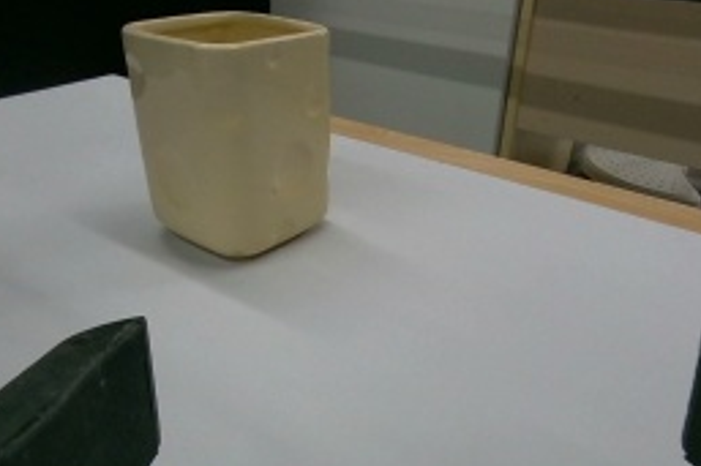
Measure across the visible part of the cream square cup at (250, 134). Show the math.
True span ≈ 9.6 cm
Endpoints: (140, 134), (328, 134)
Span in the image = 328 - 140 = 188 px
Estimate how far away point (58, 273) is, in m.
0.301
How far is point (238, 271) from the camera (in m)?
0.309
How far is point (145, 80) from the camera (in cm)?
28.3
